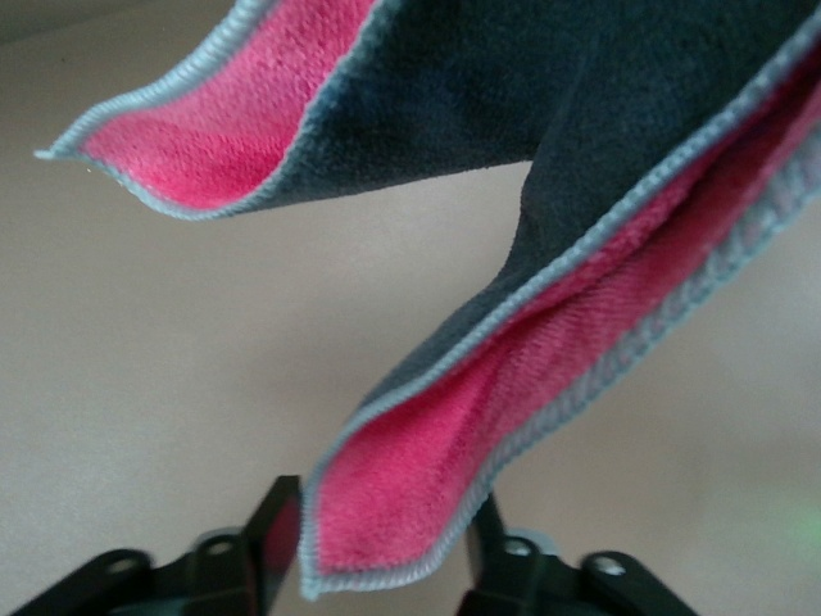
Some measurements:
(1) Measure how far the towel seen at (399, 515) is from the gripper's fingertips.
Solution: The fingertips are 7 millimeters from the towel seen at (399, 515).
